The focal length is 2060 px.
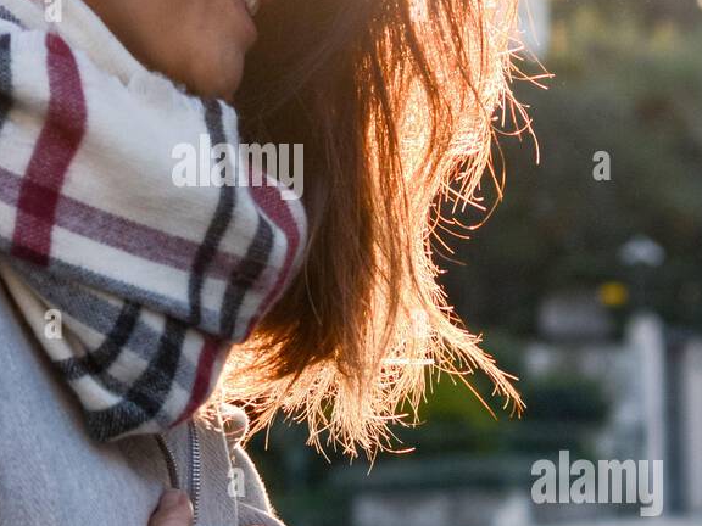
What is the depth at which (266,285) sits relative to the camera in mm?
1479

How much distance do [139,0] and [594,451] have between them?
78.9 ft

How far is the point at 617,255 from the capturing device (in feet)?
104

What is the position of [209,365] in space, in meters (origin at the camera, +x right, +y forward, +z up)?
(-0.10, 1.45, -0.07)

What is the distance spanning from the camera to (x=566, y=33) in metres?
36.4

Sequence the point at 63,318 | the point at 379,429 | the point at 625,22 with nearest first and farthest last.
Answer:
the point at 63,318, the point at 379,429, the point at 625,22

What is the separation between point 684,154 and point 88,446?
1302 inches

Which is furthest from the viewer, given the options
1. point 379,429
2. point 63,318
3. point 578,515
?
point 578,515

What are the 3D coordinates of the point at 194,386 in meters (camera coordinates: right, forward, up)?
(-0.11, 1.43, -0.09)

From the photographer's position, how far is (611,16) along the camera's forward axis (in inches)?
1616

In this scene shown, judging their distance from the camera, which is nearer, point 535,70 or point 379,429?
point 379,429

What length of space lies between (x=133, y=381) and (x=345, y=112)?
0.61 metres

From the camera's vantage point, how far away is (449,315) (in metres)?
2.15

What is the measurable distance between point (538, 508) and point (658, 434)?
361cm

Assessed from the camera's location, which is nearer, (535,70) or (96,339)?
(96,339)

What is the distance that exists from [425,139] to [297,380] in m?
0.27

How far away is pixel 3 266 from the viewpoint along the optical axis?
52.3 inches

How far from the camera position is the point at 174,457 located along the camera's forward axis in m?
1.57

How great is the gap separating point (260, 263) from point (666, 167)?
31.6 m

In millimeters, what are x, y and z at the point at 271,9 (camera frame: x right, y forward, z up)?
(-75, 1934, 239)

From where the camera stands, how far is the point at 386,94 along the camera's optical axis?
197 centimetres

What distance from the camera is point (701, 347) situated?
95.8 feet

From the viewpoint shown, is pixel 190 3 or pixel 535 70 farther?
pixel 535 70
